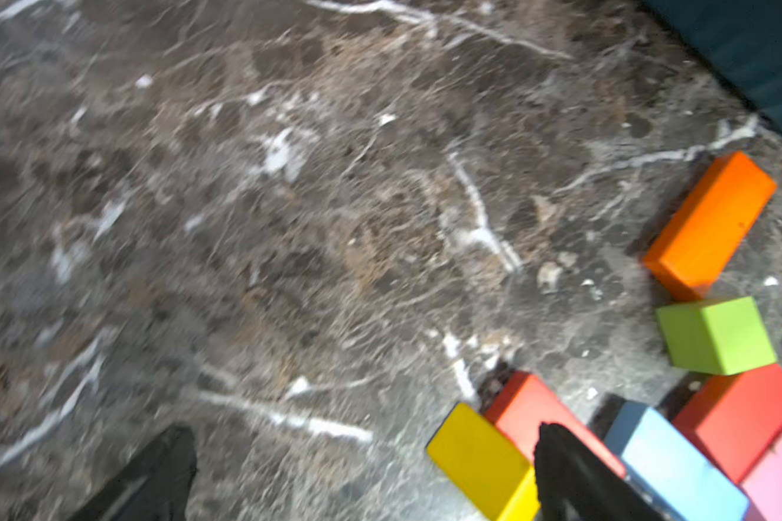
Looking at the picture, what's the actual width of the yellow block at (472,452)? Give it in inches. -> 1 inch
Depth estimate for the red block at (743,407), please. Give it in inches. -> 8 inches
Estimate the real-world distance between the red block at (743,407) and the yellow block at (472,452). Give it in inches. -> 6 inches
